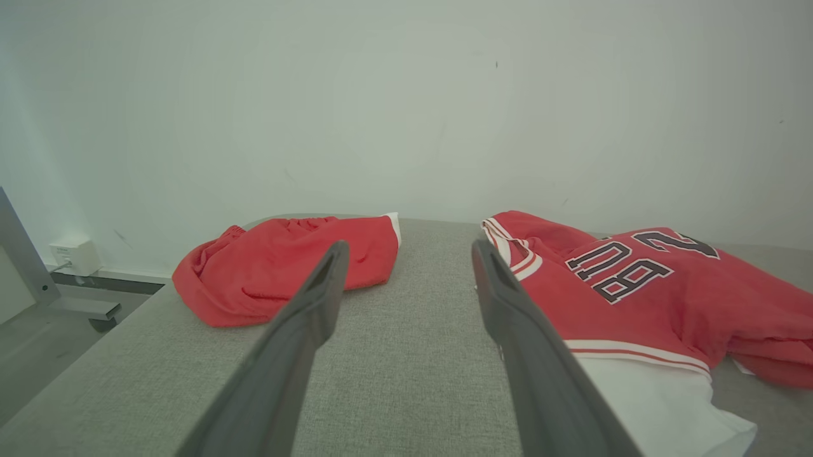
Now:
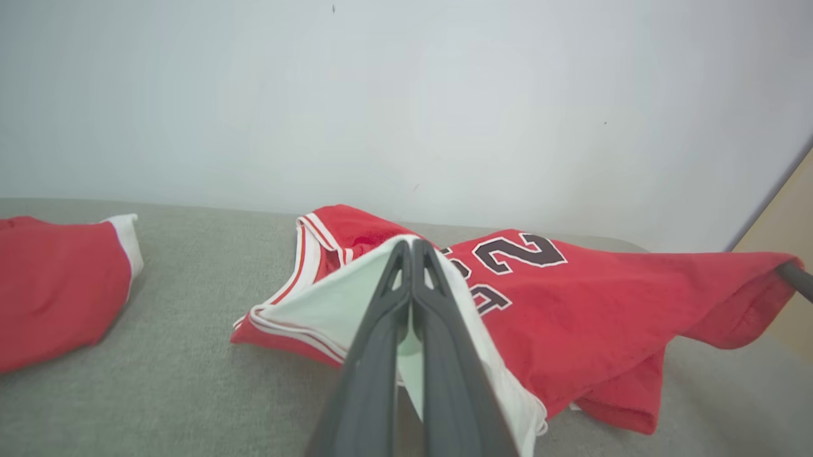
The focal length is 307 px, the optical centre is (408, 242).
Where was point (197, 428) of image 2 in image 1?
[451, 330]
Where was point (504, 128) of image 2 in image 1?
[660, 138]
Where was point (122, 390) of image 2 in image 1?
[405, 307]
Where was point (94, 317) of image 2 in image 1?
[385, 267]
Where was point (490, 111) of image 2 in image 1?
[644, 124]
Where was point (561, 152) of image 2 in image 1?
[732, 156]
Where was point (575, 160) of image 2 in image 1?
[751, 164]
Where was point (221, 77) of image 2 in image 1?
[414, 126]
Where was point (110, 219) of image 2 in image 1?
[387, 214]
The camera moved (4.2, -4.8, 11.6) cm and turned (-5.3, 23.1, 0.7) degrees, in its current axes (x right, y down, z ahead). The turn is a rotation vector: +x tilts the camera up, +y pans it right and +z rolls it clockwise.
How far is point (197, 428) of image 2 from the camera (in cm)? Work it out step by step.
Match in image 1: (451, 330)
Lens distortion: too large to triangulate
Estimated depth ≈ 16.1 cm
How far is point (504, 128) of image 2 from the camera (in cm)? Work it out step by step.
Match in image 1: (660, 138)
Lens distortion: too large to triangulate
Estimated depth ≈ 57.8 cm
